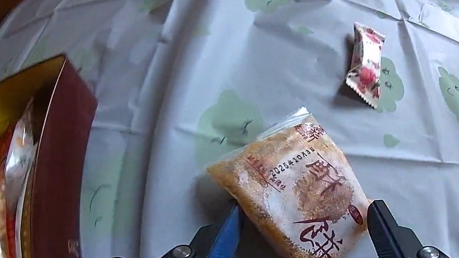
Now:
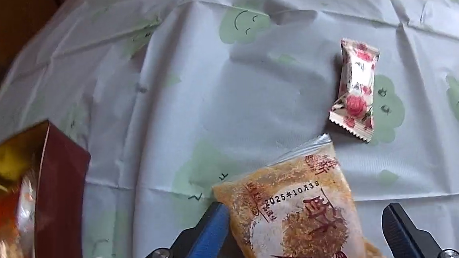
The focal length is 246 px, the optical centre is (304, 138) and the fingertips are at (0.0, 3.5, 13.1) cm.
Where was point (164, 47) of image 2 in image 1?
[190, 4]
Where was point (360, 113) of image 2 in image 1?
[370, 82]
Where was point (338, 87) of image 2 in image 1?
[351, 60]
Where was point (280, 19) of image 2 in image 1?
out of view
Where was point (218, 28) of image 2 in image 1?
out of view
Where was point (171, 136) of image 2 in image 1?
[198, 81]
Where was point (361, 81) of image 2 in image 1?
[371, 57]
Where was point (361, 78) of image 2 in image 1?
[372, 55]
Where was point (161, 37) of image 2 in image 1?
out of view
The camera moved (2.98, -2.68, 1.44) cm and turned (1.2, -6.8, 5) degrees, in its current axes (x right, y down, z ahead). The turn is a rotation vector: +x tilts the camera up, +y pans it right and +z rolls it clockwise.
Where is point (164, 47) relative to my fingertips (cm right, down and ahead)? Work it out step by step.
Same point in image 1: (190, 4)
Lens distortion: large, but it has little effect on this depth
Corrected for the turn = (190, 4) rotated by (-1.2, 6.8, -5) degrees = (215, 25)
Shift in x = 215 - 164 = 51 px
Pixels from centre = 215 - 304 = -89 px
Depth = (focal length × move right - pixels from centre × move ahead) / shift = (246 × 2.98 - (-89) × 1.44) / 51 = (733.08 - (-128.16)) / 51 = 861.24 / 51 = 16.9 cm
Right of the camera ≈ -11.7 cm
Down from the camera ≈ -7.6 cm
From the fingertips = (right, down, depth) - fingertips = (-11.7, -7.6, 16.9) - (0.0, 3.5, 13.1) = (-11.7, -11.1, 3.8) cm
Between the fingers? no
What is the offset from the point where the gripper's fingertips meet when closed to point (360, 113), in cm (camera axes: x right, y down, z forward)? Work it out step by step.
Same point in image 1: (370, 82)
Lens distortion: small
Corrected for the turn = (370, 82) rotated by (-1.2, 6.8, -5) degrees = (397, 78)
Shift in x = 397 - 360 = 37 px
Pixels from centre = 397 - 304 = 93 px
Depth = (focal length × move right - pixels from centre × move ahead) / shift = (246 × 2.98 - 93 × 1.44) / 37 = (733.08 - 133.92) / 37 = 599.16 / 37 = 16.2 cm
Right of the camera = (x - centre x) × depth / focal length = (360 - 304) × 16.2 / 246 = 3.7 cm
Down from the camera = (y - centre y) × depth / focal length = (113 - 138) × 16.2 / 246 = -1.6 cm
From the fingertips = (right, down, depth) - fingertips = (3.7, -1.6, 16.2) - (0.0, 3.5, 13.1) = (3.7, -5.1, 3.1) cm
Between the fingers? no
